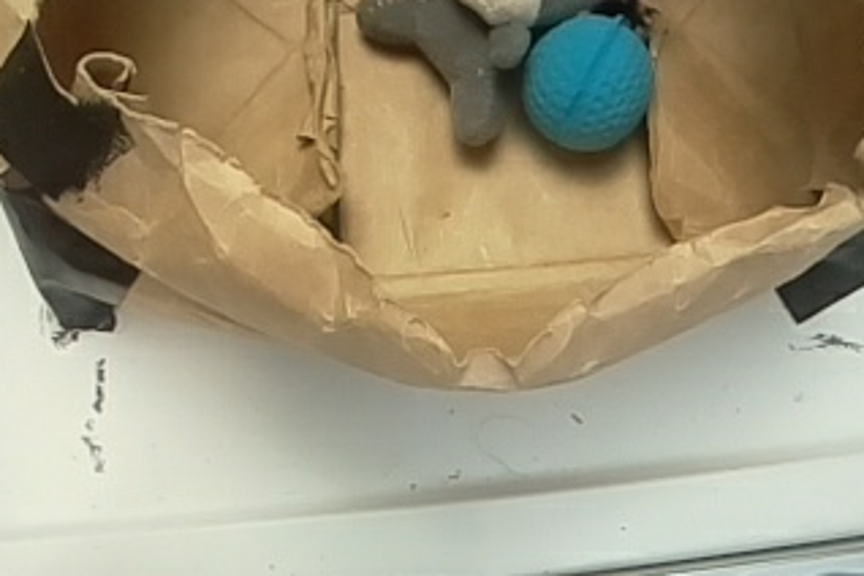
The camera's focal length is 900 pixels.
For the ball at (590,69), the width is 3.8 cm.
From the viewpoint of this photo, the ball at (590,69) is 26.0 cm away.
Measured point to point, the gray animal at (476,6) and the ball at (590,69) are 3.8 cm apart.
